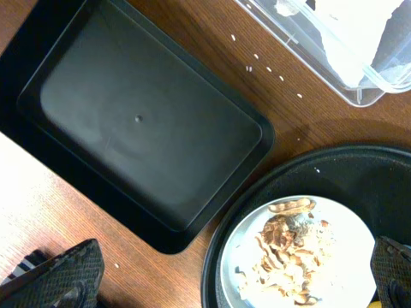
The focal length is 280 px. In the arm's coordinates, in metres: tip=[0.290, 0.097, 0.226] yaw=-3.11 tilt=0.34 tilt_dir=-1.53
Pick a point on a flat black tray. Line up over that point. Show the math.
Flat black tray: pixel (136, 128)
Spot straight below the gripper: (239, 160)
Error right in the picture: about -0.122 m
Error up in the picture: about 0.037 m
Picture right, in the arm's axes = (cos(yaw), sin(yaw)) = (cos(-3.11), sin(-3.11)) = (-1.000, -0.032)
Picture up, in the arm's axes = (-sin(yaw), cos(yaw)) = (0.032, -1.000)
Move = error right * picture right + error up * picture up = -0.122 * (-1.000, -0.032) + 0.037 * (0.032, -1.000) = (0.123, -0.033) m
New position = tip + move = (0.290, 0.097) + (0.123, -0.033) = (0.413, 0.064) m
Distance to move = sqrt(0.123^2 + (-0.033)^2) = 0.127 m
Lined up before the move (within 0.02 m)? 0.127 >= 0.02, so no
